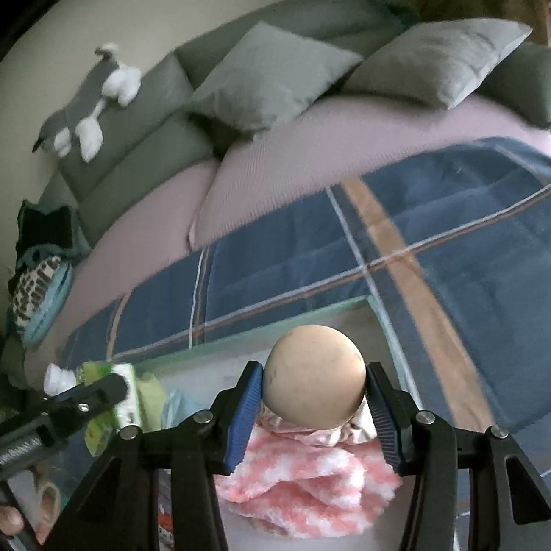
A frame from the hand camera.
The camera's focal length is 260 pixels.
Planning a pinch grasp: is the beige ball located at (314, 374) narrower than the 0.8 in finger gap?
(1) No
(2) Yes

(1)

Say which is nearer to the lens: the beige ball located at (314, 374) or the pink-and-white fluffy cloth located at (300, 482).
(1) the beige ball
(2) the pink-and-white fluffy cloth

(1)

